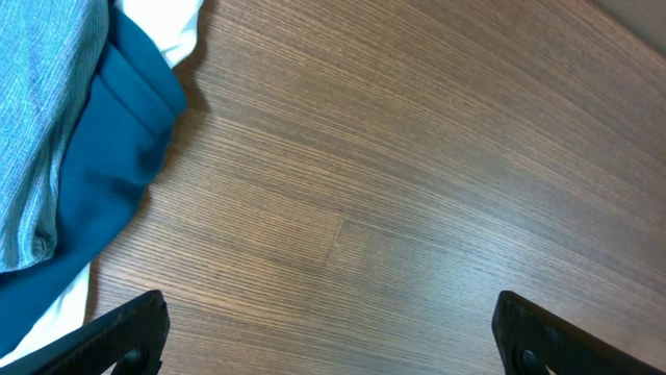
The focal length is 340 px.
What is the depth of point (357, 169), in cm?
27.7
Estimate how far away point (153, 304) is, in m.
0.09
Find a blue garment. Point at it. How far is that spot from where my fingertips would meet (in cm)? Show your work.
Where the fingertips would meet: at (330, 307), depth ≈ 9.5 cm
Blue garment: at (111, 163), depth ≈ 19.1 cm
Ahead = object depth − fingertip depth = 19.1 − 9.5 = 9.6 cm
Right of the fingertips ≈ -12.5 cm
Down from the fingertips ≈ -4.8 cm
Straight-line distance = √(ahead² + right² + down²) = √(9.6² + (-12.5)² + (-4.8)²) = 16.5 cm
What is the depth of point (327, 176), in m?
0.27
